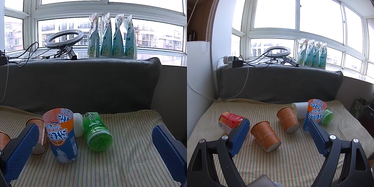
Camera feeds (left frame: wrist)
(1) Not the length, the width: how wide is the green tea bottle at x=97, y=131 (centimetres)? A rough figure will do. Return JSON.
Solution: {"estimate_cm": 6}
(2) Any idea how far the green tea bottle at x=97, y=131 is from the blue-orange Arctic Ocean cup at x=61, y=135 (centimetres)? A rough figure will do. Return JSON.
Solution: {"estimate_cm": 9}
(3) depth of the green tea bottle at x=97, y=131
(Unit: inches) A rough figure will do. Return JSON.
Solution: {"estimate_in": 13}
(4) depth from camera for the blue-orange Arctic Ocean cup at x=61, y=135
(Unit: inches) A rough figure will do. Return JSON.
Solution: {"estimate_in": 10}
